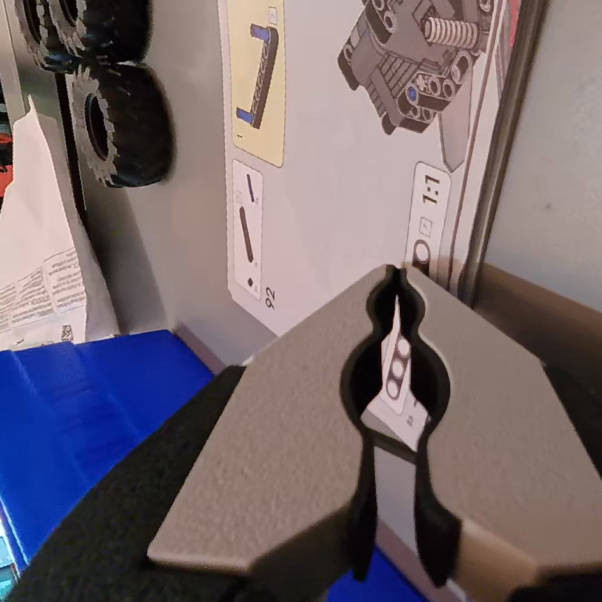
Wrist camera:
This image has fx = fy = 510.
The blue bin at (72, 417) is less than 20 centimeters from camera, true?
no

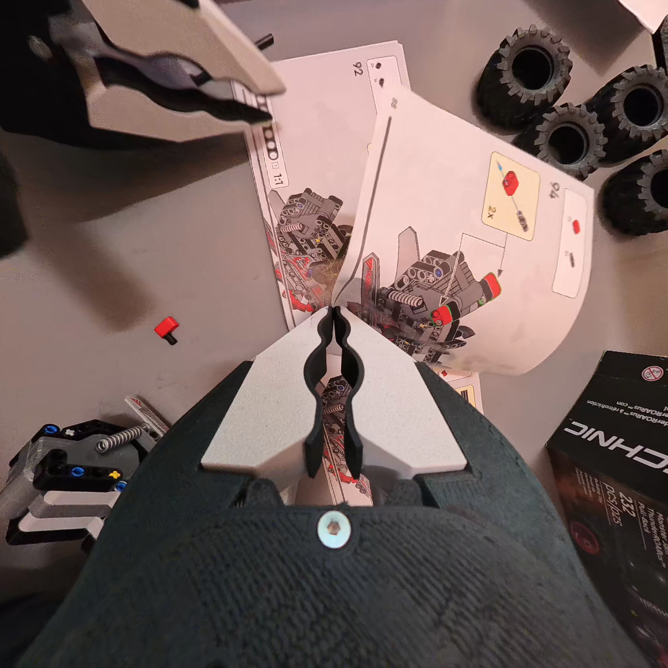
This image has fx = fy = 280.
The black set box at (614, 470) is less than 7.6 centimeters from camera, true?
no

